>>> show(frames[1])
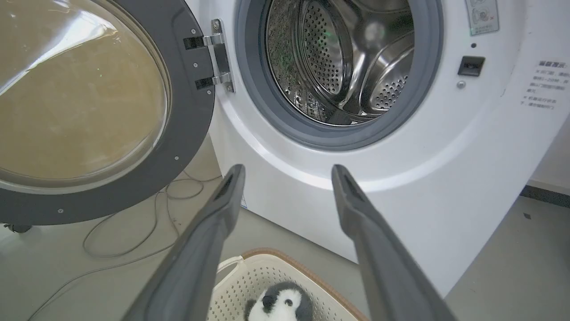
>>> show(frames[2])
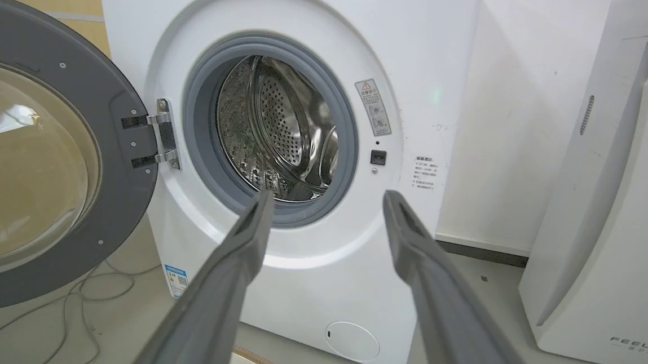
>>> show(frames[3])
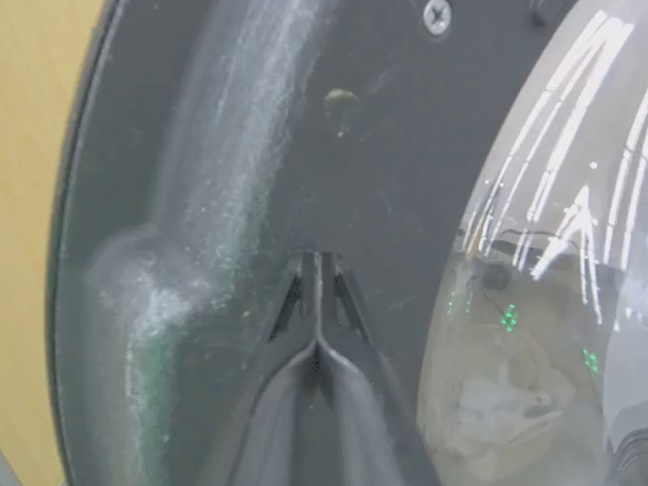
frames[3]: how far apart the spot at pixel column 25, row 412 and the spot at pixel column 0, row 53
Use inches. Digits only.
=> 16.4
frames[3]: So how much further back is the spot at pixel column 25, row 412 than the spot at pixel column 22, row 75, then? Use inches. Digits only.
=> 4.8
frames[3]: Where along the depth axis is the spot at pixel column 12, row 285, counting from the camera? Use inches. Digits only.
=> 20.5
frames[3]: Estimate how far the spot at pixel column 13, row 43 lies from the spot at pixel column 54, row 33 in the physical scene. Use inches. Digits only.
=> 1.8
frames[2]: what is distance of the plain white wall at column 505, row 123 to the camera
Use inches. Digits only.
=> 30.2
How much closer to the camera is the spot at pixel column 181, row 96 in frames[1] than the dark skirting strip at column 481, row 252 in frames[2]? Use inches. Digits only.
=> 19.7
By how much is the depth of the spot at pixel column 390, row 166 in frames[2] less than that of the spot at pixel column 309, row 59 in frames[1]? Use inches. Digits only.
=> 13.0
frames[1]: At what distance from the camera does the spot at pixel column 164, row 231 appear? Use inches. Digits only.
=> 27.2
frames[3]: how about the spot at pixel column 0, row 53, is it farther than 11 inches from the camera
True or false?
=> true
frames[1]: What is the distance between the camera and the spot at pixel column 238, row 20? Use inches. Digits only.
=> 15.4
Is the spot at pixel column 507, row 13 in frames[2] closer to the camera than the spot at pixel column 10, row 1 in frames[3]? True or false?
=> false
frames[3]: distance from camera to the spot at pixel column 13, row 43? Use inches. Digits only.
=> 17.6
